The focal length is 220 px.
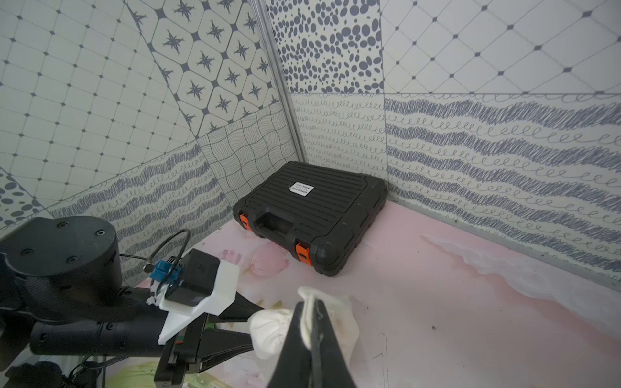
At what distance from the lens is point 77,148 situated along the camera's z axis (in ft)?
1.630

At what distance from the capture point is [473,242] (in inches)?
17.70

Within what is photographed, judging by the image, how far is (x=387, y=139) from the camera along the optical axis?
21.96 inches

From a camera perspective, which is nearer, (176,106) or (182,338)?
(182,338)

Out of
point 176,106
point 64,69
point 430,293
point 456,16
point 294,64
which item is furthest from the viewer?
point 294,64

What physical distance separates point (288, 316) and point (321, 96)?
2.030ft

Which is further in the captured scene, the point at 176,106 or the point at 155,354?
the point at 176,106

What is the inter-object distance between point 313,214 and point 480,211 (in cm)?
36.3

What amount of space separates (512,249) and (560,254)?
64 mm

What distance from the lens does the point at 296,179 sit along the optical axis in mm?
670

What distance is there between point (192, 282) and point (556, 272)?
1.823ft

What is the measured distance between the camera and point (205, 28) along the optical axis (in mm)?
594

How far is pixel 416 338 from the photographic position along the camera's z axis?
349 millimetres

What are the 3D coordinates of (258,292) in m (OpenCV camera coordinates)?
(-0.110, 0.216, 0.488)

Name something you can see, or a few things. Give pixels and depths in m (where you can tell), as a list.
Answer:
- bag (268, 329)
- black ribbed case (312, 215): 0.525 m

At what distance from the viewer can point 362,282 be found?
446 mm

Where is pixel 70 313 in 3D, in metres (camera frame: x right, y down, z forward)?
(-0.186, 0.091, 0.170)

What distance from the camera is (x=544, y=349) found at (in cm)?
30.2
